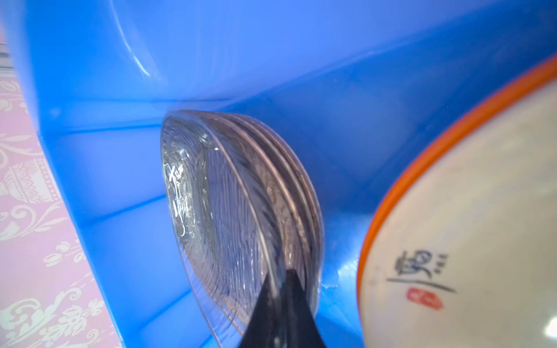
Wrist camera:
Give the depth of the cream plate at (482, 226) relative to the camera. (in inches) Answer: The cream plate at (482, 226) sits about 2 inches away.
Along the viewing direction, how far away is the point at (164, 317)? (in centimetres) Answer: Roughly 18 centimetres.
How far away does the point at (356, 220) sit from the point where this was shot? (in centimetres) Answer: It's about 10 centimetres away.
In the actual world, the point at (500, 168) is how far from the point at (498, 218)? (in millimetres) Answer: roughly 13 millimetres
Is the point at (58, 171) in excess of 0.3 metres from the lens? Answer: no
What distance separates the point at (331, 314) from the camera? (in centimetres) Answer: Looks like 13 centimetres.
